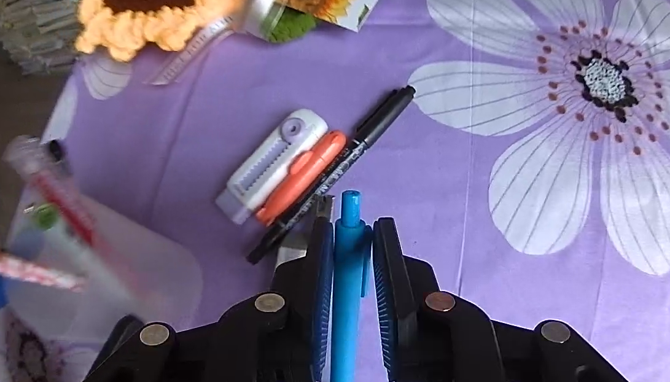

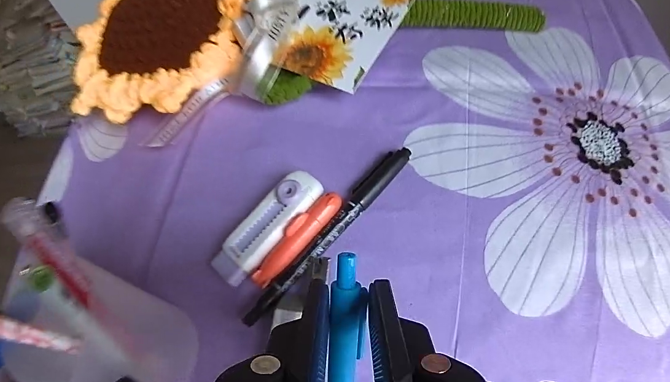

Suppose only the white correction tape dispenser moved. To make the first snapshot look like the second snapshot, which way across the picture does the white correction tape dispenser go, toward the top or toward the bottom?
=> toward the bottom
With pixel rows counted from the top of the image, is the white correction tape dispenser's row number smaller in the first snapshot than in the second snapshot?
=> yes
